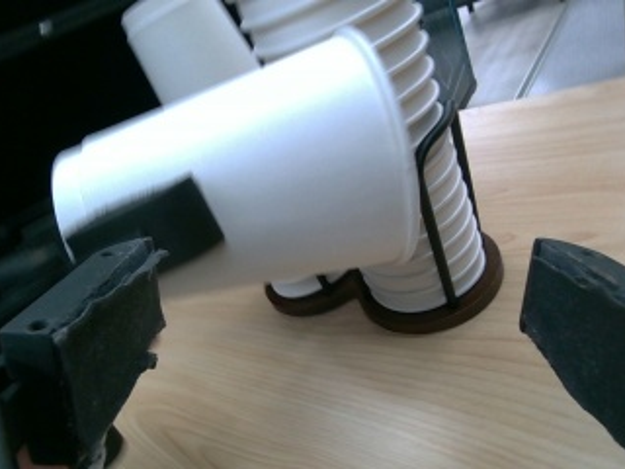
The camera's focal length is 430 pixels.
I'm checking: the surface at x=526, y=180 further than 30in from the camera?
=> No
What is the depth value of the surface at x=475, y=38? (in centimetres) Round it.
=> 293cm
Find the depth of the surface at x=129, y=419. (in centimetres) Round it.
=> 34cm
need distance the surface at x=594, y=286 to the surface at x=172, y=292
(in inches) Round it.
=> 5in
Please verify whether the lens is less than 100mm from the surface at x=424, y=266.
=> No
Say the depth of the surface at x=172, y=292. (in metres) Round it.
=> 0.14m
